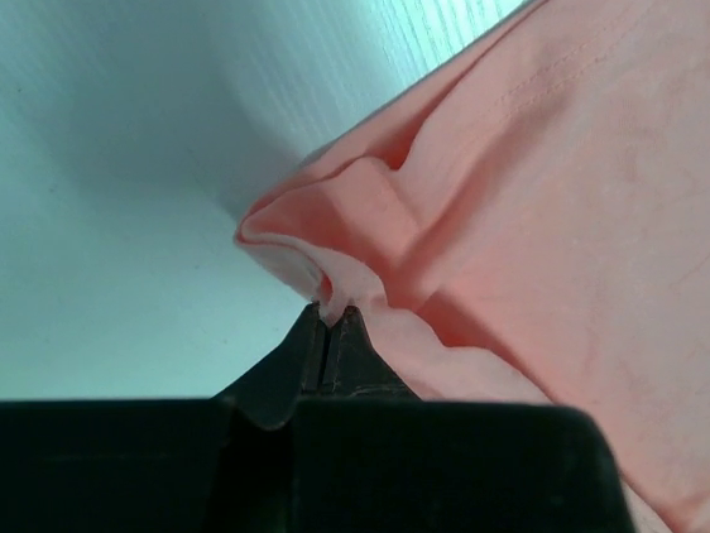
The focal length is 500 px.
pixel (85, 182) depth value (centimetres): 17.2
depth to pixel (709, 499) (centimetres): 40.9
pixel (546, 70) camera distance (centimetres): 16.2
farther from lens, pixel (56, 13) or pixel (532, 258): pixel (532, 258)
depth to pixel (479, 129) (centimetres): 17.4
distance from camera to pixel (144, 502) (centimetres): 3.1
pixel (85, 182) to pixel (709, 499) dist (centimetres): 50.5
